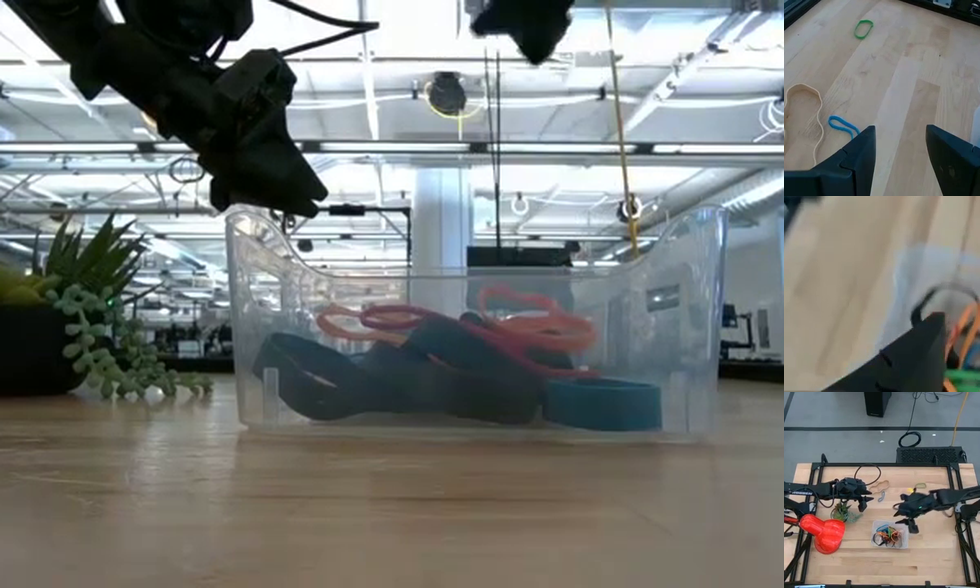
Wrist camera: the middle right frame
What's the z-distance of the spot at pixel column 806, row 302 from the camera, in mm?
405 millimeters

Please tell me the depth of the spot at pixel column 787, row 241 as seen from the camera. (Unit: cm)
45 centimeters

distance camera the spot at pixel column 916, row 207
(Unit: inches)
17 inches

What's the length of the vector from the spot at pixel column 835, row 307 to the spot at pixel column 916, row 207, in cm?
16 centimeters

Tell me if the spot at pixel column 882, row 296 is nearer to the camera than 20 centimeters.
No

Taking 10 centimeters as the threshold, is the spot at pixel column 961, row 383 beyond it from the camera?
Yes

